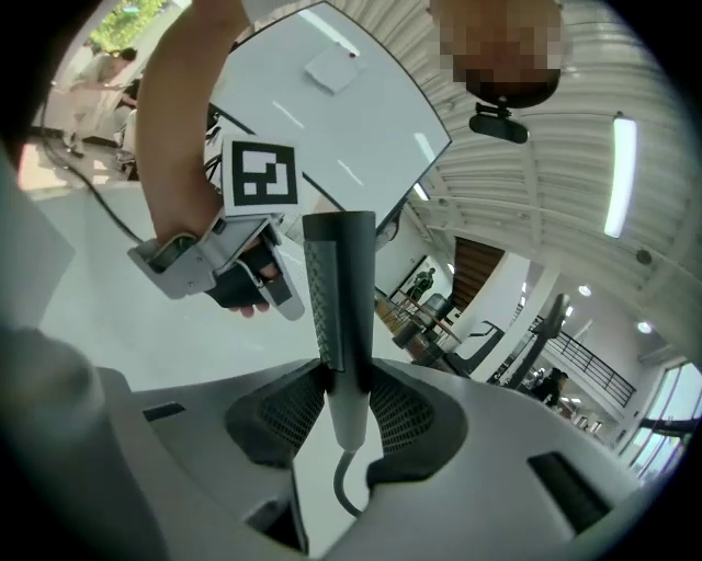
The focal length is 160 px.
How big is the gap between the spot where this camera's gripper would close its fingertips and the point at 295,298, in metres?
0.10

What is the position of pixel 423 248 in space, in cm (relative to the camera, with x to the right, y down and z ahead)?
(247.9, -93.3, 508.5)

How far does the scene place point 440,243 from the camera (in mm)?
4493

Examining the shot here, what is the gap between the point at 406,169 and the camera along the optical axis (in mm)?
832

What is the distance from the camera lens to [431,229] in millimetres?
4237

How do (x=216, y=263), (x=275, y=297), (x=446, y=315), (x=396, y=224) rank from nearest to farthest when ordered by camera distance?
(x=216, y=263)
(x=275, y=297)
(x=396, y=224)
(x=446, y=315)

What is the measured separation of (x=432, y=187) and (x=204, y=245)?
3748 mm

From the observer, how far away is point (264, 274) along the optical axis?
0.15 metres

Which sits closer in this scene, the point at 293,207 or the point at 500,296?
the point at 293,207

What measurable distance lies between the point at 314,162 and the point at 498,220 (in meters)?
3.45

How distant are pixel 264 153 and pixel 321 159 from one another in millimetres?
718

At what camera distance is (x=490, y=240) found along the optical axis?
2.63m

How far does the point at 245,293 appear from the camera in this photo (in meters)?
0.17

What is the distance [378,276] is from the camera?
5.08 meters

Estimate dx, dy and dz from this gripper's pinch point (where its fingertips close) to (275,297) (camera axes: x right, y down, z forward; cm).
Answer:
(-6.9, -3.1, 6.0)

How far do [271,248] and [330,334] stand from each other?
103 millimetres

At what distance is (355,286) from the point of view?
0.268 feet

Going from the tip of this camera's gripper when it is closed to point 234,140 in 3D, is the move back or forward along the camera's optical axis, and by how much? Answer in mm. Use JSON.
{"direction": "back", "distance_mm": 22}

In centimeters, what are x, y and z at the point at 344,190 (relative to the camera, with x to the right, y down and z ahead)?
(-1.4, -43.1, 77.0)

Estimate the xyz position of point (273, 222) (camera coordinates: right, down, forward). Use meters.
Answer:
(-0.061, -0.044, 0.126)

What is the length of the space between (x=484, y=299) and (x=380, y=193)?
2.99m

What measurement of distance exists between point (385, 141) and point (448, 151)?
228.5 centimetres

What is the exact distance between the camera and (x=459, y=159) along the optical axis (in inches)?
78.31

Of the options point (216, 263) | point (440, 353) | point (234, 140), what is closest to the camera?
point (234, 140)

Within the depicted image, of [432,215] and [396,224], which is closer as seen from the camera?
[396,224]

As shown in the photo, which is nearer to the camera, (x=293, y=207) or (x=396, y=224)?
(x=293, y=207)

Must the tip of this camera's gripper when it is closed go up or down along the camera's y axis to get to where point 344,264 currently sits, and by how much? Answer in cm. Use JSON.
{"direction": "up", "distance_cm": 5.9}
